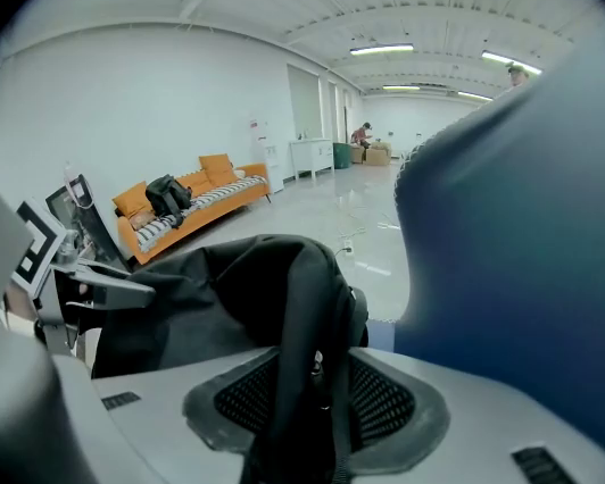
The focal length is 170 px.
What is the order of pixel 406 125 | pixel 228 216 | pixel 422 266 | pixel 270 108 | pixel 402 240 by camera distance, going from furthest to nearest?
1. pixel 406 125
2. pixel 270 108
3. pixel 228 216
4. pixel 402 240
5. pixel 422 266

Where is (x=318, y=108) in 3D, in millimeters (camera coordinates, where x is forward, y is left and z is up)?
(3635, -335, 3227)

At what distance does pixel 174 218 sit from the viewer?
1336mm

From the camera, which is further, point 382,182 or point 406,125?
point 406,125

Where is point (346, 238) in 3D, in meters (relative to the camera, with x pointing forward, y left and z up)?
(1.294, -0.336, 0.033)

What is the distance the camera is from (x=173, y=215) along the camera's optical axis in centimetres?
132.8

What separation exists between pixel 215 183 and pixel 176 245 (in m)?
0.856

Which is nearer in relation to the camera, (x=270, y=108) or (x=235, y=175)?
(x=235, y=175)

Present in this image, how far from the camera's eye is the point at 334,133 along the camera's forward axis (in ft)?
14.460

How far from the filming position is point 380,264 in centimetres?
98.1

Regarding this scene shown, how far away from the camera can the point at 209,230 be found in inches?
72.82

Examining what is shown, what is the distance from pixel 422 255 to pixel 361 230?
50.04 inches

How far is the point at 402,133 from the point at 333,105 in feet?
6.908

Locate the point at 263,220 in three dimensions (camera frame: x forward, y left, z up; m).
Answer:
(1.814, 0.416, 0.225)

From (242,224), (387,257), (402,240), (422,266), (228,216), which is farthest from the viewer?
(228,216)

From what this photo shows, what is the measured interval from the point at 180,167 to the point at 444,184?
242.2cm

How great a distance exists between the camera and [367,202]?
1.899m

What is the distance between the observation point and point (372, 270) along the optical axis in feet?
3.094

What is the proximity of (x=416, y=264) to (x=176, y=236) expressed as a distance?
5.807 feet

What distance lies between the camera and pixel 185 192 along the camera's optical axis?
1454 millimetres

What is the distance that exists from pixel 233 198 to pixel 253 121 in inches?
54.15

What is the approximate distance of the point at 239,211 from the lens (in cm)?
222.1

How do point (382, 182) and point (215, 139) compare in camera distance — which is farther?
point (382, 182)
